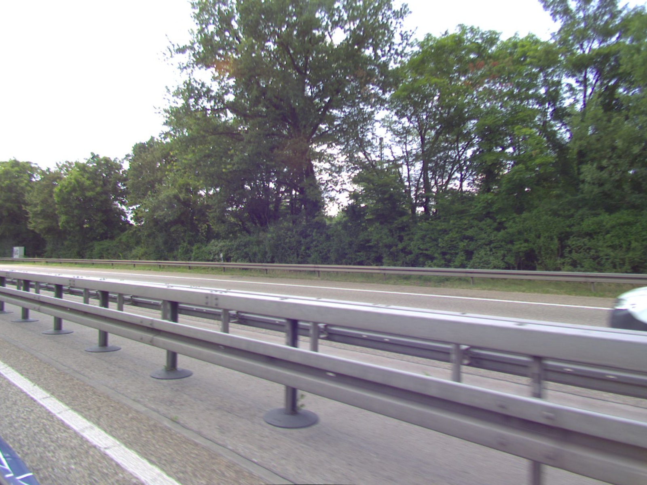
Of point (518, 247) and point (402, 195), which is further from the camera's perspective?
point (402, 195)

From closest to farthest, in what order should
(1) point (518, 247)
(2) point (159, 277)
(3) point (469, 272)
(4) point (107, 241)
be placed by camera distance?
(3) point (469, 272) → (1) point (518, 247) → (2) point (159, 277) → (4) point (107, 241)

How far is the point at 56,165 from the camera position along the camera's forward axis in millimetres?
50740

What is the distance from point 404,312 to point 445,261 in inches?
367

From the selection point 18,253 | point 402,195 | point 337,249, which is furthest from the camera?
point 18,253

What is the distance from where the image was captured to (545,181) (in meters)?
20.7

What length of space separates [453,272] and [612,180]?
677cm

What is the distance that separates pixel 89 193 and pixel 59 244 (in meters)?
11.1

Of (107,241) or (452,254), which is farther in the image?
(107,241)

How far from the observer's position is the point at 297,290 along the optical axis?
1764 cm

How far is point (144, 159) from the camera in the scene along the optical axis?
38.6m

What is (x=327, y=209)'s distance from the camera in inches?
903

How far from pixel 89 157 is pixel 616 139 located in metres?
48.6

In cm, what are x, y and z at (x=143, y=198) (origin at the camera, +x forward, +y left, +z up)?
(4258, 1920, 458)

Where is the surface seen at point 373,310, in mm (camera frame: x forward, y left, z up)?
(11569, -1408, -1887)

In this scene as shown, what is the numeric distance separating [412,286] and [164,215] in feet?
78.9

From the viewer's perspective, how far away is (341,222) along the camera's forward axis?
24.2 m

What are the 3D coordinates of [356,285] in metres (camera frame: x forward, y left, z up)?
(19.16, -1.53, -1.97)

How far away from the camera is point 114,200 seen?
43.4m

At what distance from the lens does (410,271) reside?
58.3 ft

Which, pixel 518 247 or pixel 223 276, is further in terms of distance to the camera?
pixel 223 276

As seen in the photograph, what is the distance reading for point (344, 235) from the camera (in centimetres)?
2360

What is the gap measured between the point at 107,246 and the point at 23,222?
27.8m
